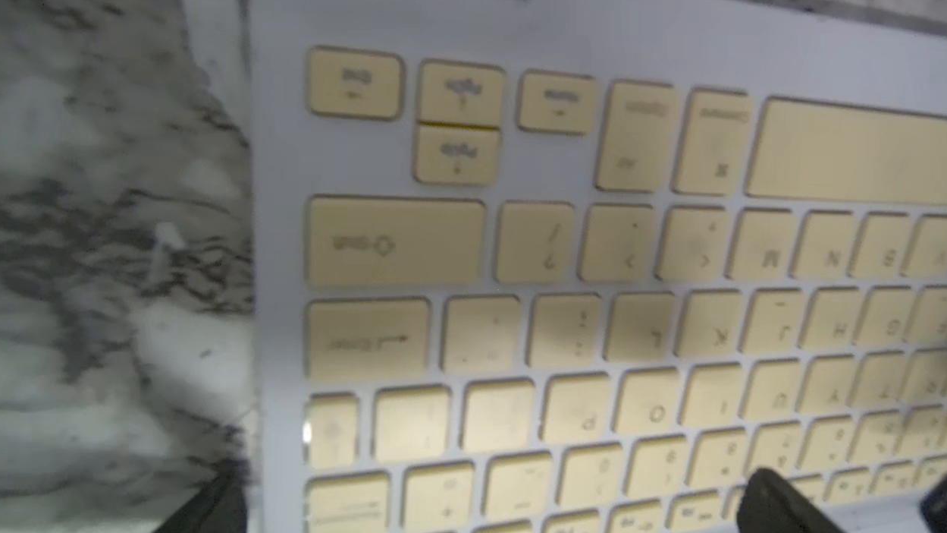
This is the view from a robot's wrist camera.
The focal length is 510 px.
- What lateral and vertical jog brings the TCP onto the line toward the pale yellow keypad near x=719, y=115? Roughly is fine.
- 0.04 m right; 0.06 m up
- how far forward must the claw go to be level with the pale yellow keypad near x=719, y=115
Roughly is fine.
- Around 0.03 m
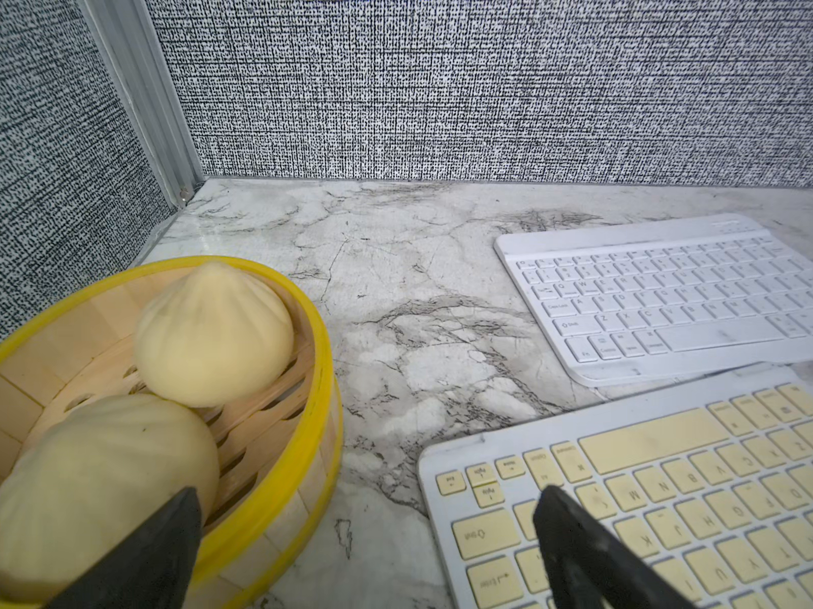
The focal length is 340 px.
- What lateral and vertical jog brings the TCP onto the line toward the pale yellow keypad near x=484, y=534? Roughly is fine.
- 0.06 m right; 0.07 m down
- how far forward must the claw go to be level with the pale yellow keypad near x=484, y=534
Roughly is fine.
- Around 0.03 m
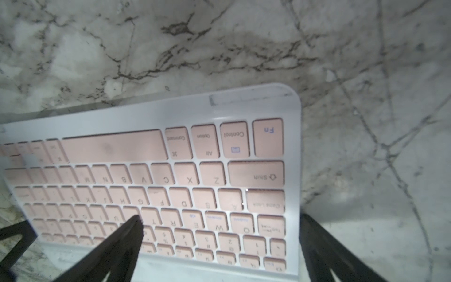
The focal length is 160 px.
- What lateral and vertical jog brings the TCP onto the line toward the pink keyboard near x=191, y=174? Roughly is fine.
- 0.02 m left; 0.03 m up
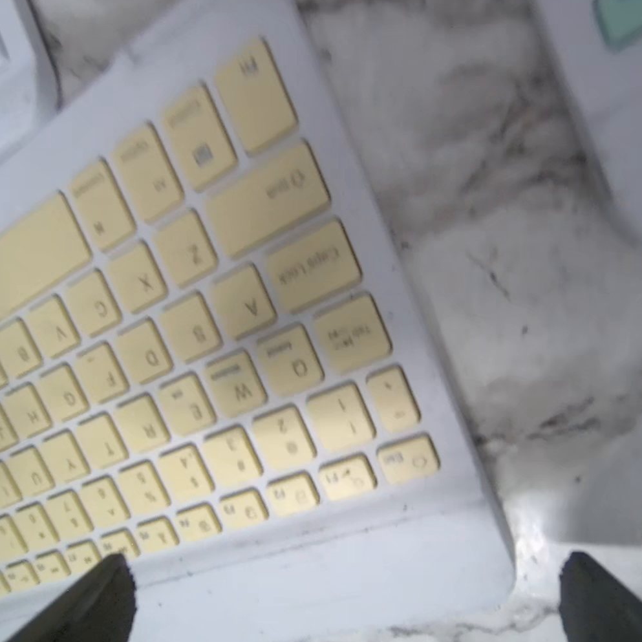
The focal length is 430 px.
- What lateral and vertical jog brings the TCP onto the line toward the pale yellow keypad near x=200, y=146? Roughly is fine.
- 0.04 m left; 0.08 m up
